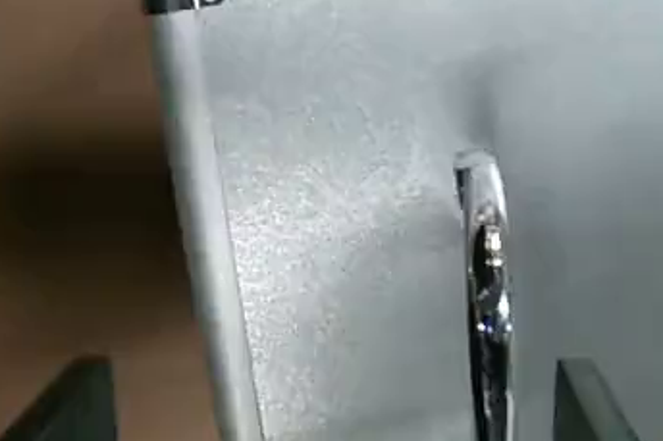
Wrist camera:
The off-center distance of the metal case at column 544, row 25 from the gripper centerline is 5.0 cm right.
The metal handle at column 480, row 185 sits 6.1 cm from the gripper's fingertips.
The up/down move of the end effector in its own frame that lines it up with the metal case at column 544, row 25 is 7.2 cm up.
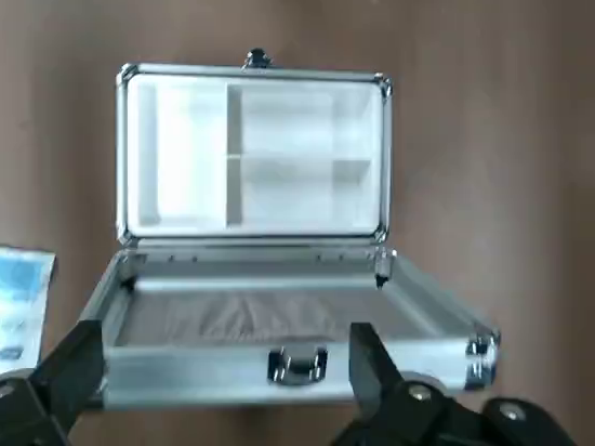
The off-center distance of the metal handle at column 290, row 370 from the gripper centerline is 2.9 cm right.
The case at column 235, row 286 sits 22.0 cm from the gripper's fingertips.
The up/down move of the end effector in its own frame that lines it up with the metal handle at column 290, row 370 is 5.6 cm down.
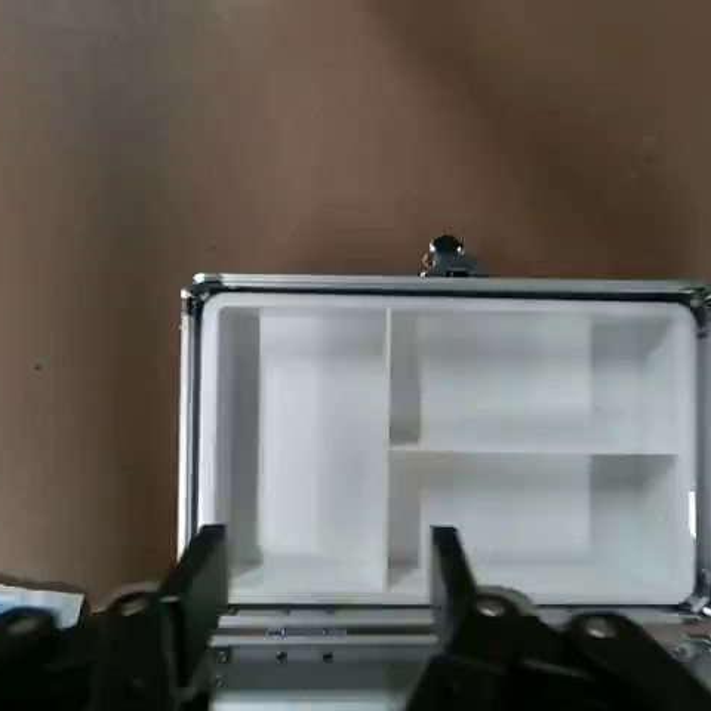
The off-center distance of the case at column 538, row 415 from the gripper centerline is 9.9 cm right.
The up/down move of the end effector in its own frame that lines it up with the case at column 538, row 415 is 0.5 cm up.
